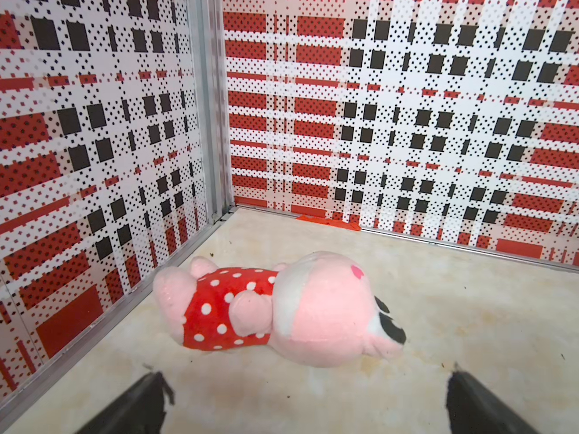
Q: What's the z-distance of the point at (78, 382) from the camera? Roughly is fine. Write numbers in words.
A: Twenty-five centimetres.
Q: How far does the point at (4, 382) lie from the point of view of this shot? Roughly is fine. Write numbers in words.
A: Twenty-nine centimetres.
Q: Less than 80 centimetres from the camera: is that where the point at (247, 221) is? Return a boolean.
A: True
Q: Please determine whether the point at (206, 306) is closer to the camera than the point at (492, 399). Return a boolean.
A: False
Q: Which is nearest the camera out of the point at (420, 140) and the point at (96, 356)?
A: The point at (96, 356).
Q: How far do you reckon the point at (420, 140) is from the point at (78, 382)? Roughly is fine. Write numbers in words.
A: Forty-nine centimetres.
